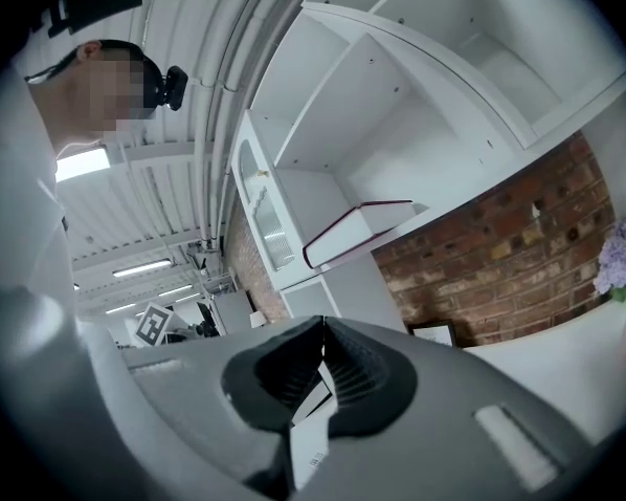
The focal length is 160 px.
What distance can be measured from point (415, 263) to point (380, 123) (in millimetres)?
470

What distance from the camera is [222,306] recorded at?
6.906 feet

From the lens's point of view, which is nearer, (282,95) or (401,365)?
(401,365)

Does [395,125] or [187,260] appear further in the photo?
[187,260]

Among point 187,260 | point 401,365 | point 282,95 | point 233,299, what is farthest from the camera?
point 187,260

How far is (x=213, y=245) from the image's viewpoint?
289.6 cm

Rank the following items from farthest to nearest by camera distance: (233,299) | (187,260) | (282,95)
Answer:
1. (187,260)
2. (233,299)
3. (282,95)

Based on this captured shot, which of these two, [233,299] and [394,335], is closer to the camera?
[394,335]

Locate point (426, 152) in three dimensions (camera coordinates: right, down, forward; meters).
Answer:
(0.295, -0.254, 0.313)

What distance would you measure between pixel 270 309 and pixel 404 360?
6.420 ft

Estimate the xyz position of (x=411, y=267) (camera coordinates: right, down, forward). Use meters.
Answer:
(0.344, 0.064, 0.496)

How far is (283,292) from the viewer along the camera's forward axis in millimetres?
590

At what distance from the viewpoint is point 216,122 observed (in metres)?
1.113

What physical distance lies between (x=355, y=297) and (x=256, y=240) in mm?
431

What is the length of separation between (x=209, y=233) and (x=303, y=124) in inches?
112.28

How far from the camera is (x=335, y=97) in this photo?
25.9 cm

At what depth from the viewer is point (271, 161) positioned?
426 mm

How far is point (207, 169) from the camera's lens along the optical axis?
147.6cm

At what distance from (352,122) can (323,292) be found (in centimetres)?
63.7

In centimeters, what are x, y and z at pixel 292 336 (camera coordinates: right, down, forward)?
(-1.2, 4.9, 8.5)

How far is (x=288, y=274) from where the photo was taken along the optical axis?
48.5 centimetres

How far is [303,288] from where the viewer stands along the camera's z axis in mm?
641

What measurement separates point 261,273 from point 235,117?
1.558 metres
